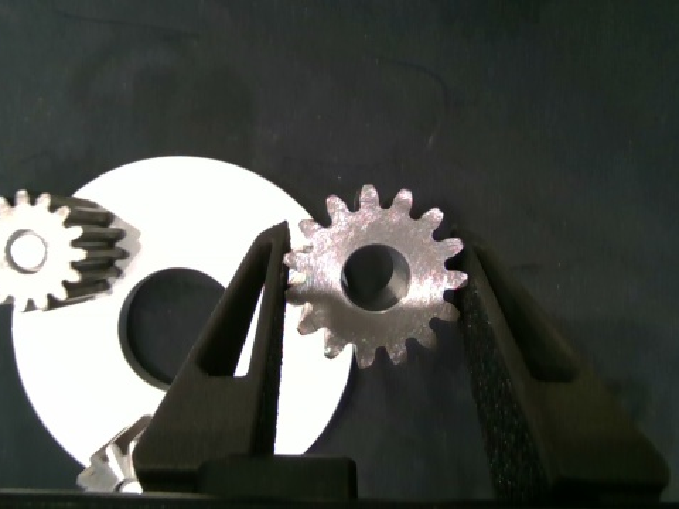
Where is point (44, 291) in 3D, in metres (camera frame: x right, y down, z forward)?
(-0.102, 0.013, 0.156)

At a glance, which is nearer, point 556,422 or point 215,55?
point 556,422

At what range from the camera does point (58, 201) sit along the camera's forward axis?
15.6 centimetres

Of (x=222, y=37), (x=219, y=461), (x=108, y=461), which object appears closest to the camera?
(x=219, y=461)

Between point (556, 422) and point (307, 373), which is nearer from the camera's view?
point (556, 422)

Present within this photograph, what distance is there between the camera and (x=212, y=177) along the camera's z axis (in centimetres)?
17.8

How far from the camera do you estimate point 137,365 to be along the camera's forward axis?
0.187m

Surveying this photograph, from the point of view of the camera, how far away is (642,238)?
0.188 metres

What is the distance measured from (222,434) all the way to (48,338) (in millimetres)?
154

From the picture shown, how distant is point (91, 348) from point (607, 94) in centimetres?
23.2

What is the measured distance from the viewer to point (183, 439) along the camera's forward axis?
6.7cm

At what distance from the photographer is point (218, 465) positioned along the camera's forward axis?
0.062 m

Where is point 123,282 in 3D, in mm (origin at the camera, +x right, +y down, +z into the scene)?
(-86, 11, 181)

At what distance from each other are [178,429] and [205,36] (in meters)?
0.166

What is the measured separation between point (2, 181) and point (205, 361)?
6.57 inches

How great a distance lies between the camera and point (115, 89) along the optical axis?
7.30 inches

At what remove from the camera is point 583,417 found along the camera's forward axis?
0.071 m

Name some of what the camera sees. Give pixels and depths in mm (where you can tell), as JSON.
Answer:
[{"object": "smaller gear", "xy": [371, 277]}, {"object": "white disc", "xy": [195, 212], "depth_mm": 179}, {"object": "star-toothed gear", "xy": [119, 464], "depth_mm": 162}]
